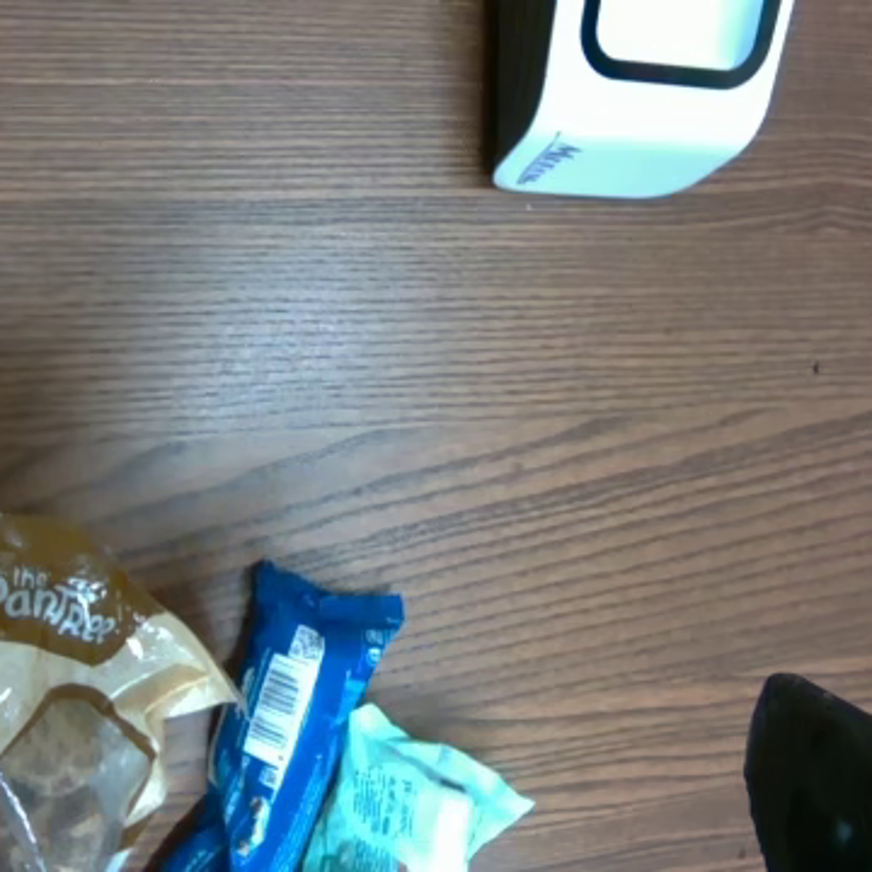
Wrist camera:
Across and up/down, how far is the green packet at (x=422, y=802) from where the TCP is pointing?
right by 35 mm; down by 171 mm
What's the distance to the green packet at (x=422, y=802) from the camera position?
284 mm
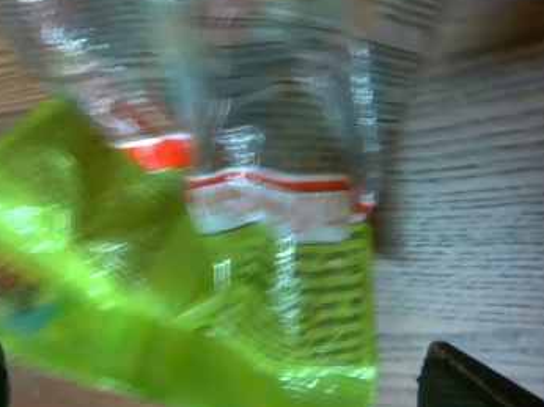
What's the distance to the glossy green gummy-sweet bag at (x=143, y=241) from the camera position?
140 mm
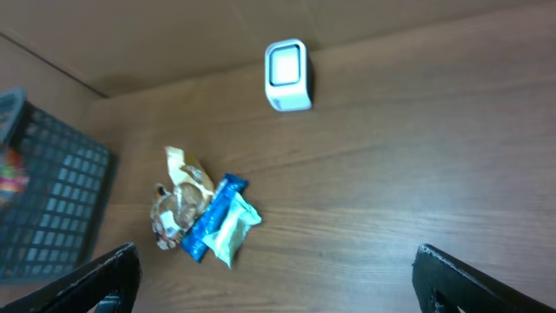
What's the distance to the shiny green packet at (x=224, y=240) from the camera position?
517 mm
